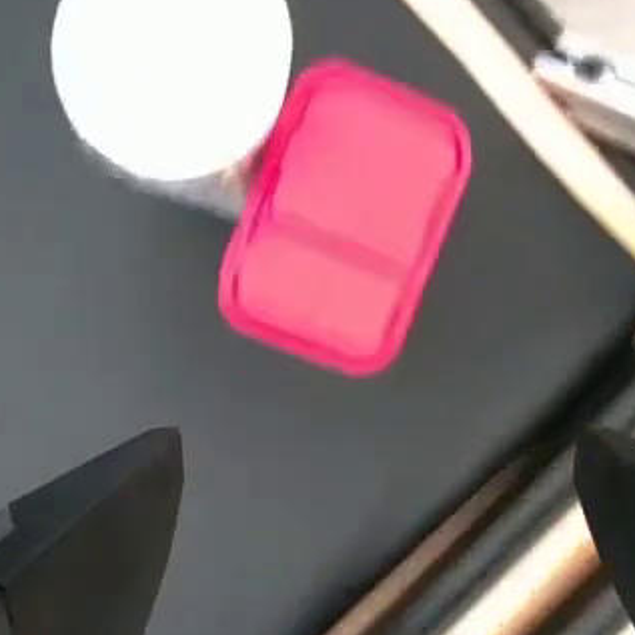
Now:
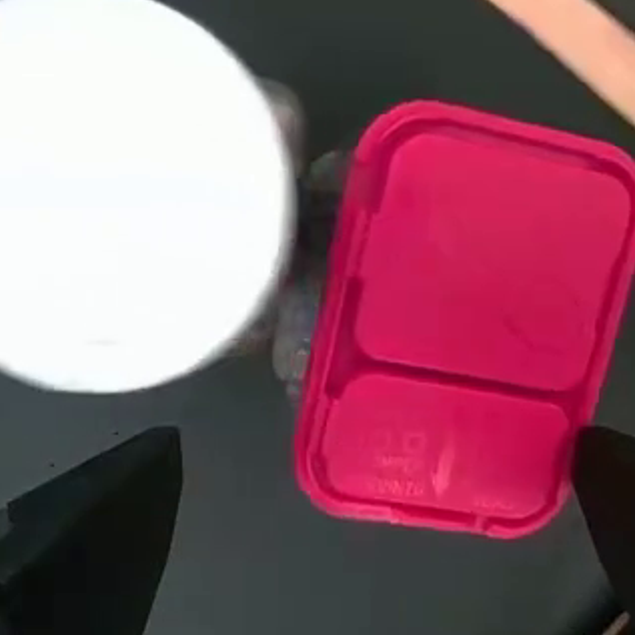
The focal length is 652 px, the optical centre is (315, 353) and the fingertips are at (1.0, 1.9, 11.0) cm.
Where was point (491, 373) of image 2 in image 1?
[355, 238]
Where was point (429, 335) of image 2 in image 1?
[319, 209]
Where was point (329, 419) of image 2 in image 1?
[246, 255]
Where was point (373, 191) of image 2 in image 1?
[298, 116]
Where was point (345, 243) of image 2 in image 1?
[275, 146]
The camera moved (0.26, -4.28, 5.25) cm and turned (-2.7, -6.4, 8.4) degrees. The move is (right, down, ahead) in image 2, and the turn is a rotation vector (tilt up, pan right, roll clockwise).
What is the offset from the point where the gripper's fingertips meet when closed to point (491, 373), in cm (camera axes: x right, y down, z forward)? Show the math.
In image 1: (355, 238)
Lens distortion: small
Without the rotation = (355, 238) rotated by (2.7, 6.4, -8.4) degrees = (409, 194)
Shift in y = 194 − 373 = -179 px
Pixels from centre = 194 − 353 = -159 px
Depth = (focal length × move down − pixels from centre × move ahead) / shift = (652 × (-4.28) − (-159) × 5.25) / (-179) = (-2790.56 − (-834.75)) / (-179) = -1955.81 / (-179) = 10.9 cm
Right of the camera = (x − centre x) × depth / focal length = (491 − 315) × 10.9 / 652 = 2.9 cm
Down from the camera = (y − centre y) × depth / focal length = (373 − 353) × 10.9 / 652 = 0.3 cm
From the fingertips = (right, down, depth) − fingertips = (2.9, 0.3, 10.9) − (1.0, 1.9, 11.0) = (1.9, -1.6, -0.1) cm
Between the fingers? maybe
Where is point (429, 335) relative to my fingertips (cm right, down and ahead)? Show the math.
In image 1: (319, 209)
Lens distortion: small
Without the rotation = (319, 209) rotated by (2.7, 6.4, -8.4) degrees = (369, 171)
Shift in y = 171 − 335 = -164 px
Pixels from centre = 171 − 353 = -182 px
Depth = (focal length × move down − pixels from centre × move ahead) / shift = (652 × (-4.28) − (-182) × 5.25) / (-164) = (-2790.56 − (-955.5)) / (-164) = -1835.06 / (-164) = 11.2 cm
Right of the camera = (x − centre x) × depth / focal length = (429 − 315) × 11.2 / 652 = 2.0 cm
Down from the camera = (y − centre y) × depth / focal length = (335 − 353) × 11.2 / 652 = -0.3 cm
From the fingertips = (right, down, depth) − fingertips = (2.0, -0.3, 11.2) − (1.0, 1.9, 11.0) = (1.0, -2.2, 0.2) cm
Between the fingers? no
